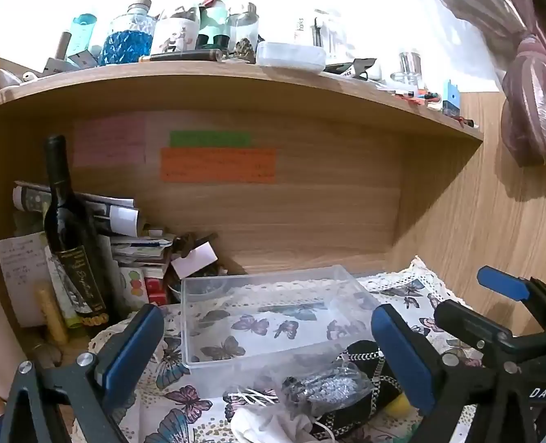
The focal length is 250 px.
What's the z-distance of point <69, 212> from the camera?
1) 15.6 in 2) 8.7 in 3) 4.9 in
2
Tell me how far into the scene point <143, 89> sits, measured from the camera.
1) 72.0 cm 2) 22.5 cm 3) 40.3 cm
2
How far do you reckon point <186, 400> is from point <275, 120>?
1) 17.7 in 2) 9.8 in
1
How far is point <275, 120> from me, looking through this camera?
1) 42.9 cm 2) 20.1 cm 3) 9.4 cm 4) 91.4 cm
1
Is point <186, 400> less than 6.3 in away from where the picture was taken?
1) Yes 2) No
2
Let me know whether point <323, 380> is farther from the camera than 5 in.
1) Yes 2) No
1
